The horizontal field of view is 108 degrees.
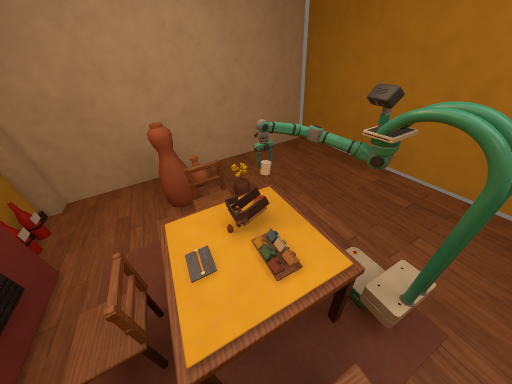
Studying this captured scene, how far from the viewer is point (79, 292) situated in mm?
1932

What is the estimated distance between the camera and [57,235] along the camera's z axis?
2653mm

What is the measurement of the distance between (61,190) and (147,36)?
9.320ft

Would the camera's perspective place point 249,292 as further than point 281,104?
No

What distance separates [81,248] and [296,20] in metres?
5.091

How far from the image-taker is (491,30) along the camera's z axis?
6.454ft

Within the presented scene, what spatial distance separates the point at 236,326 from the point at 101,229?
9.030 feet

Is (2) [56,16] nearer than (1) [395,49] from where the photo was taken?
Yes

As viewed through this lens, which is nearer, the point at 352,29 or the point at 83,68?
the point at 83,68

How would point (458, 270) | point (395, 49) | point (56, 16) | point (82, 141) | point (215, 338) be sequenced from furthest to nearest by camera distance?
point (82, 141) > point (395, 49) > point (56, 16) > point (458, 270) > point (215, 338)

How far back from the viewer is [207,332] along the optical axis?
90.1 cm

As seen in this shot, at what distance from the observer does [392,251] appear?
2.017 metres

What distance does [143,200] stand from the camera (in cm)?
317.9

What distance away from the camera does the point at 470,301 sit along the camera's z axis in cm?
157.9

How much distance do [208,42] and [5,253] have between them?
142.23 inches

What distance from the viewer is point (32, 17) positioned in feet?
7.280

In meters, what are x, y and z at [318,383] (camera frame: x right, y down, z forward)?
(0.418, 1.280, 1.257)

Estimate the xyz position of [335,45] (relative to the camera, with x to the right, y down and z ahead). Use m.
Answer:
(1.493, -2.752, 3.531)

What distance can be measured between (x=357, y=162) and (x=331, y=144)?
2.791 m

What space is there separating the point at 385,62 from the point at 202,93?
3025 mm

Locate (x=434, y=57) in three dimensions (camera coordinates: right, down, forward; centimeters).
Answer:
(228.8, -172.4, 241.0)

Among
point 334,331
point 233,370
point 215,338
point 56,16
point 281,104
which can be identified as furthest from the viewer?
point 281,104

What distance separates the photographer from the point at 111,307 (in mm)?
926
